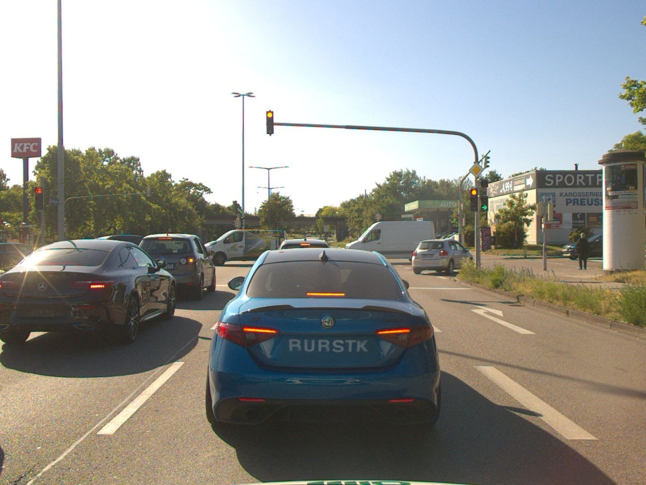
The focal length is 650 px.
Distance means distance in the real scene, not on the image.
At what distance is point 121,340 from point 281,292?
5.14 meters

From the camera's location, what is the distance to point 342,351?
182 inches

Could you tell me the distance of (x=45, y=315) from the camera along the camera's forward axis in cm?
851

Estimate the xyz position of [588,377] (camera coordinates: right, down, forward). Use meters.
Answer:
(3.05, 1.48, 7.50)

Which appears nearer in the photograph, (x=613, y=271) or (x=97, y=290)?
(x=97, y=290)

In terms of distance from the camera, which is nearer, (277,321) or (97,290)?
(277,321)

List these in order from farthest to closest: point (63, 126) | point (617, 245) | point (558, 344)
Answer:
point (63, 126), point (617, 245), point (558, 344)

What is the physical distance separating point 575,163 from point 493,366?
6138 cm

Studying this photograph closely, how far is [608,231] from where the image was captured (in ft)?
75.1

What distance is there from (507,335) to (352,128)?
15111 mm

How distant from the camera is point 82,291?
8.53 meters

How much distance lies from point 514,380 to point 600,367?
63.1 inches

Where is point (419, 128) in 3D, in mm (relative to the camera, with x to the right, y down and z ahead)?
(3667, -4136, 24802)

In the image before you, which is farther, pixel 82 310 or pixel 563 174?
pixel 563 174

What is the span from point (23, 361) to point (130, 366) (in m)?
1.45

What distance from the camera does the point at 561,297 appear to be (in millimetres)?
15004

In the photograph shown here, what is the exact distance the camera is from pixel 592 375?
7553 millimetres

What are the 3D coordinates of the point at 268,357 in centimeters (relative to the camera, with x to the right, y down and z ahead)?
(-39, 77, 459)

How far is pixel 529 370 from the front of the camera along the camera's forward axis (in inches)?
312

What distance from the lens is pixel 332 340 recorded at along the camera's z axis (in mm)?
4574

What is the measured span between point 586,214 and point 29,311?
2129 inches

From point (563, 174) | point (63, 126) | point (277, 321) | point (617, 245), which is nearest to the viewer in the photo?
point (277, 321)

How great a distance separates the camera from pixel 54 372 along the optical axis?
24.5ft
